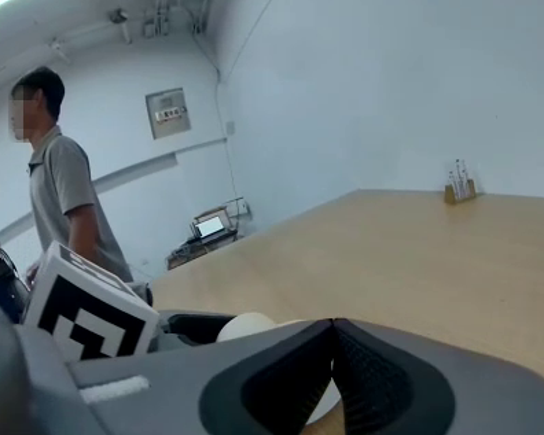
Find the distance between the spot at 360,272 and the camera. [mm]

360 mm

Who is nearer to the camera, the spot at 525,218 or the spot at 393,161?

the spot at 525,218

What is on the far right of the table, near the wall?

It is a small brown holder with thin, clear tube-like items standing in it.

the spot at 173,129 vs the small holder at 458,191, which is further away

the spot at 173,129

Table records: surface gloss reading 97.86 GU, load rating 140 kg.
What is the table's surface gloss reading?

97.86 GU

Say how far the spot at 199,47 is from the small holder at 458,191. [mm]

2929 mm

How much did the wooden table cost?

The photo can't show what the table cost, so I can't tell.

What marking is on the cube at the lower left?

It has a black and white square pattern, like a printed visual marker.

